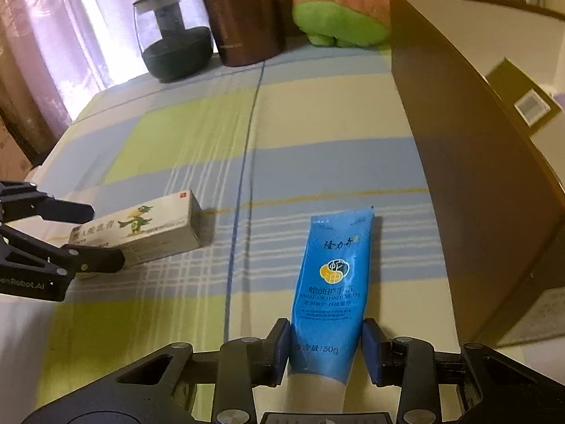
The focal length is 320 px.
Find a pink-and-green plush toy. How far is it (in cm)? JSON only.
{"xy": [343, 2], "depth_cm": 33.4}
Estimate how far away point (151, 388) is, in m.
0.061
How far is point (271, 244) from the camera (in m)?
0.218
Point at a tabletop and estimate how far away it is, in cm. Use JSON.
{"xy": [326, 133], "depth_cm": 28.7}
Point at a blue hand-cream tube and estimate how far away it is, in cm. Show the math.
Location: (333, 270)
Edges: (293, 304), (363, 314)
Size in the image = √((363 - 293)² + (314 - 304)²) = 71 px
Real size ≈ 3.3 cm
Distance from the camera = focal length · real size / size in the image = 320 · 3.3 / 71 = 14.9 cm
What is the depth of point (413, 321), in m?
0.175
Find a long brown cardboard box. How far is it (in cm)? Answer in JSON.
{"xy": [476, 176], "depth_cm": 12.8}
